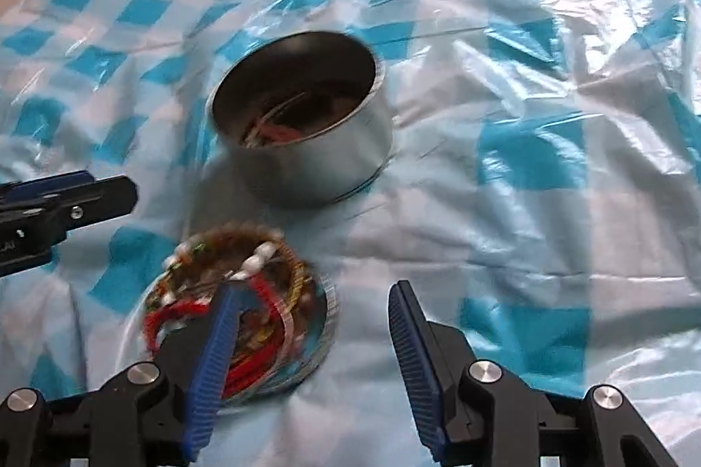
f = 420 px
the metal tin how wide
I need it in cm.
That'd be about 8.3 centimeters.

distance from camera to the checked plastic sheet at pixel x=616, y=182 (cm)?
Looks like 15.6 centimeters.

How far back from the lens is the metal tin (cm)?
About 20.2 centimeters.

